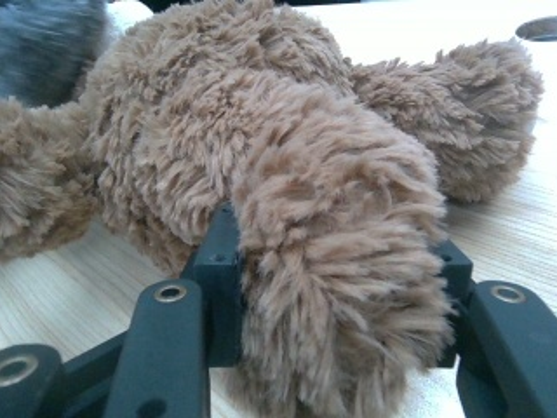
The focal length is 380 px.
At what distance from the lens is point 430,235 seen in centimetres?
7.4

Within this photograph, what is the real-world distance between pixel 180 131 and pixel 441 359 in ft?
0.282

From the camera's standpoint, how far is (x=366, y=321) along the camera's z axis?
6.8 cm

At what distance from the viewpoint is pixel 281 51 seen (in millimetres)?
125

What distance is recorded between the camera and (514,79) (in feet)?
0.542

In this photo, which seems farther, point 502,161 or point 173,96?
point 502,161

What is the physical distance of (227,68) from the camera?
4.40 inches

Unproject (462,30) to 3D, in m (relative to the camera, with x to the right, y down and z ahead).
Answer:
(0.172, -0.167, 0.349)

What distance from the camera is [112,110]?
0.451 ft

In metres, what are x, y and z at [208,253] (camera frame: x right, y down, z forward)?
(-0.014, 0.009, 0.074)

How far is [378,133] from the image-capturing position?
0.080 metres

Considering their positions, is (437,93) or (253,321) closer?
(253,321)

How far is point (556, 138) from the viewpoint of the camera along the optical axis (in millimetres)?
212

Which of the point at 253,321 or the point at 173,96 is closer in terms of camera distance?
the point at 253,321

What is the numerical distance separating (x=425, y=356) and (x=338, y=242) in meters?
0.027

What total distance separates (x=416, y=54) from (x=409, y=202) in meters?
0.312

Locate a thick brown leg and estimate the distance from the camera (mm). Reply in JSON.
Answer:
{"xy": [333, 288], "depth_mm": 67}

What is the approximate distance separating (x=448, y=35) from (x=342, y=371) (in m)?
0.369
